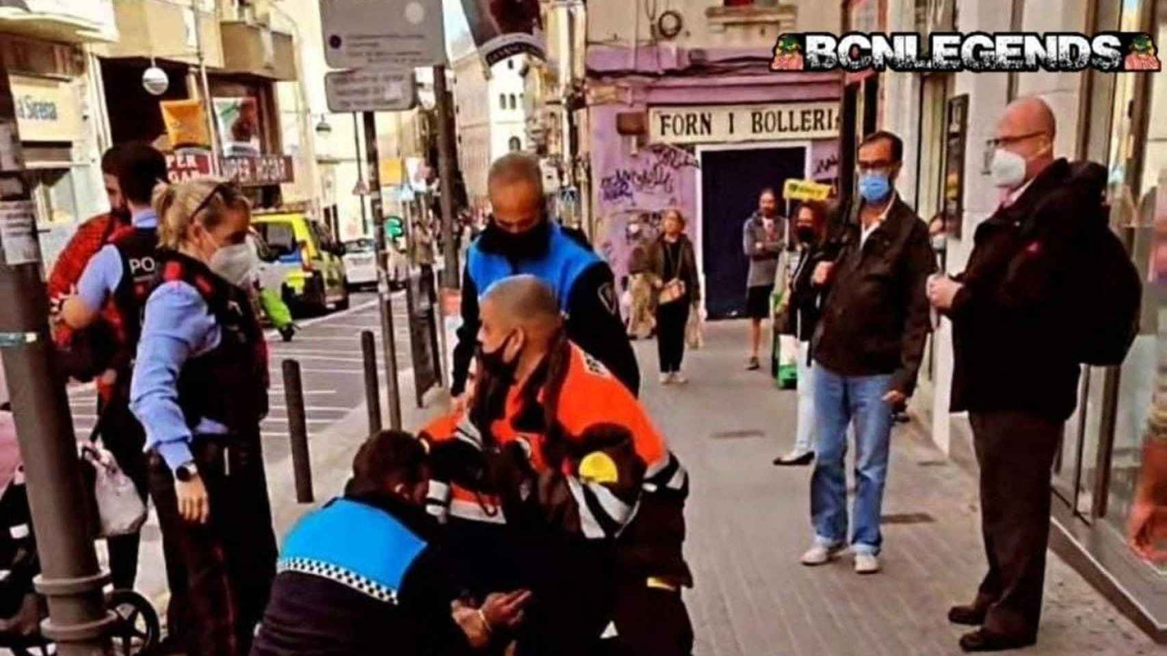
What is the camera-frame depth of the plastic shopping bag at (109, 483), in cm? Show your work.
Edges: (97, 440), (121, 535)
Physical size across the view ≈ 34.7 cm
Size in pixels = √((121 - 97)² + (535 - 440)²) = 98 px
Focal length ≈ 1070 px
Depth = focal length × physical size / size in pixels = 1070 × 34.7 / 98 = 378.9 cm
